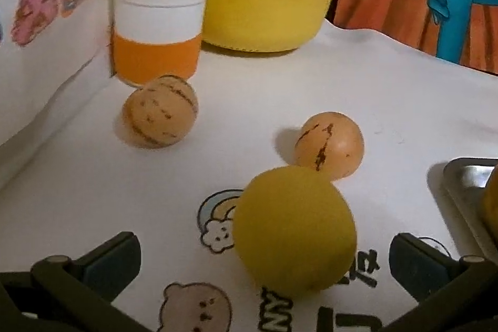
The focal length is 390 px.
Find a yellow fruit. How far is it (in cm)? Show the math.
Location: (294, 235)
Edges: (264, 172), (322, 289)
Size in pixels = √((322 − 264)² + (289 − 172)²) = 131 px
Actual size ≈ 5.7 cm
Distance from the camera = focal length × actual size / size in pixels = 390 × 5.7 / 131 = 17.0 cm
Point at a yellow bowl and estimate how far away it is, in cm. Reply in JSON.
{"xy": [254, 10], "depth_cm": 35.4}
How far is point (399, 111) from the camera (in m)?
0.360
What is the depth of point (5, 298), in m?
0.067
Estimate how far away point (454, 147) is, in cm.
32.1
